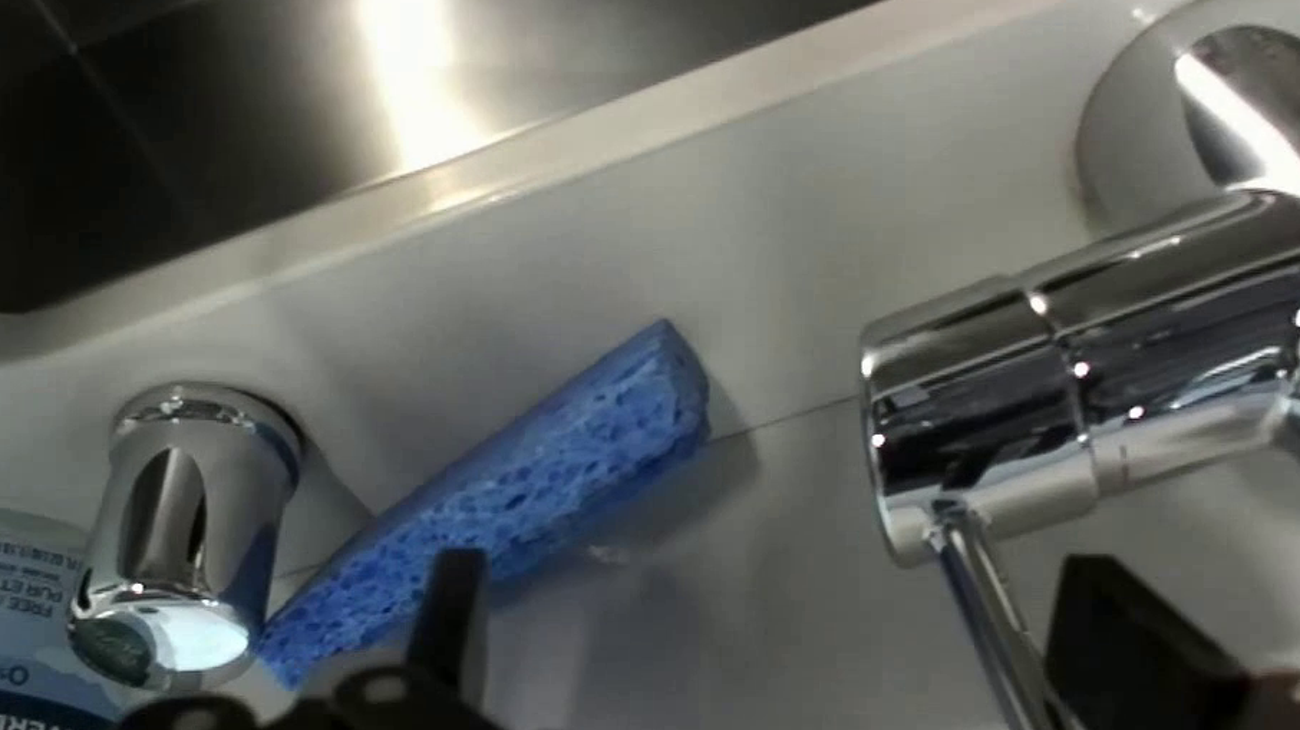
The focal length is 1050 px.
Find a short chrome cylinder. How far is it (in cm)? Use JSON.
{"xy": [180, 531], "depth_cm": 23.3}
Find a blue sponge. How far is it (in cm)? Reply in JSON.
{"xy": [518, 473], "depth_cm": 20.6}
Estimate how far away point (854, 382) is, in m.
0.29
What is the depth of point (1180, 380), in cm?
18.6
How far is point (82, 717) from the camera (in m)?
0.25
